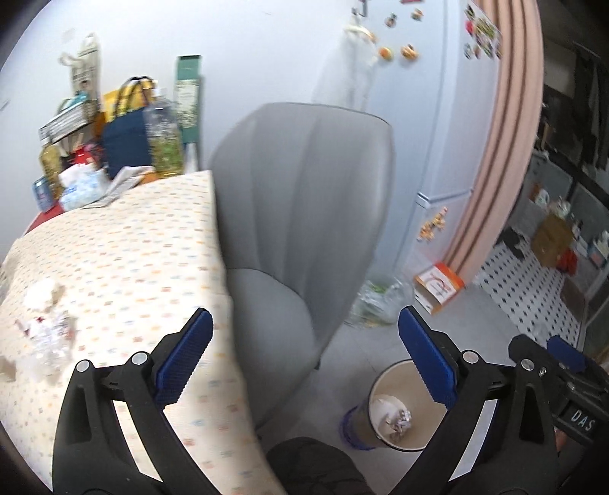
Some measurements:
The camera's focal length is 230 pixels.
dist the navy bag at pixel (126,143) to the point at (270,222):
0.475 meters
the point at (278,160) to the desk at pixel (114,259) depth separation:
0.261 meters
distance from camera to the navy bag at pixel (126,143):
0.456 meters
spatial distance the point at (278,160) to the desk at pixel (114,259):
0.411 meters
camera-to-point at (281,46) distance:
0.720 meters
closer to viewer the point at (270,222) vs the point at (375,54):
the point at (270,222)
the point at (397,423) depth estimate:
0.514 meters
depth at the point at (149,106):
0.393 meters
